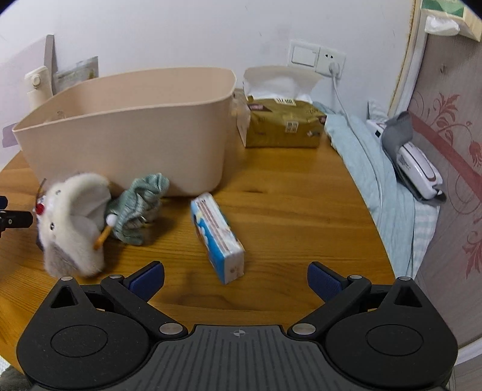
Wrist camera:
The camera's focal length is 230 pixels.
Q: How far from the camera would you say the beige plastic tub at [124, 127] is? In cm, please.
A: 17.1 cm.
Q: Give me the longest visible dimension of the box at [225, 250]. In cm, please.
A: 7.7 cm.
